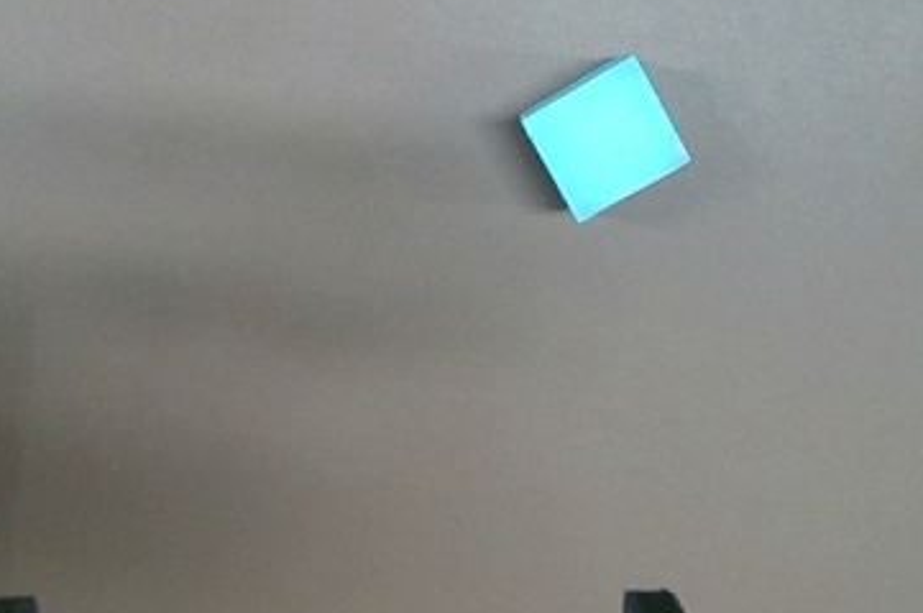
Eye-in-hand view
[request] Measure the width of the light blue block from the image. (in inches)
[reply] Best guess: 2.5 inches.
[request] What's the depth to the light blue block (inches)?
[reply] Roughly 18.6 inches from the viewpoint.
